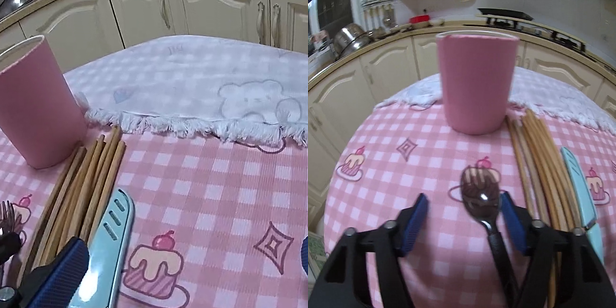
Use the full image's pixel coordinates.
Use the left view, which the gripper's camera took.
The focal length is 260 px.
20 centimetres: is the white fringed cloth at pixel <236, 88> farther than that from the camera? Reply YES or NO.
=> YES
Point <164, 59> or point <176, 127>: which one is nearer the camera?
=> point <176, 127>
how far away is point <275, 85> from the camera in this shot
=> approximately 24.2 centimetres
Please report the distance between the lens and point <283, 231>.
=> approximately 14.7 centimetres
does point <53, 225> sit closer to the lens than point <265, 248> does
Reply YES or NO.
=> NO
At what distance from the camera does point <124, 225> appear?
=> approximately 18.1 centimetres
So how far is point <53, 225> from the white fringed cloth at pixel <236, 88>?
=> approximately 21.3 centimetres
